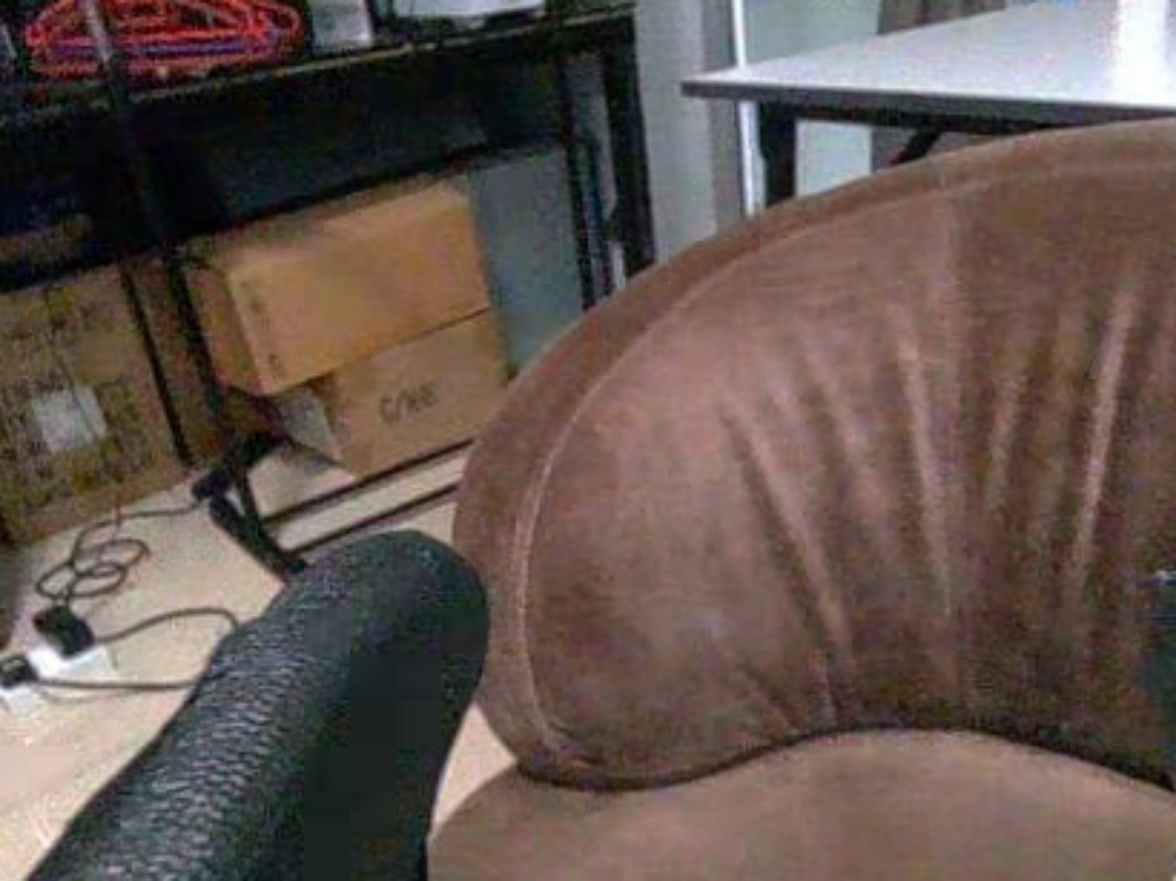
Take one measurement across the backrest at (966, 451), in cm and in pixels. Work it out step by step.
Physical size ≈ 36.8 cm
Opposite edges: (962, 153), (971, 727)
Apparent size = sqrt((971 - 962)^2 + (727 - 153)^2) = 574 px
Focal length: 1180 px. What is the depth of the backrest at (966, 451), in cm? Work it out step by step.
Depth = focal length * physical size / apparent size = 1180 * 36.8 / 574 = 75.7 cm
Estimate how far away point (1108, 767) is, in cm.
72.4
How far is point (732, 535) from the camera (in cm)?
70.8
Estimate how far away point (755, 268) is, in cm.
72.5
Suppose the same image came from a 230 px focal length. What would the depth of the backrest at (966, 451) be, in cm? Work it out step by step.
Depth = focal length * physical size / apparent size = 230 * 36.8 / 574 = 14.7 cm
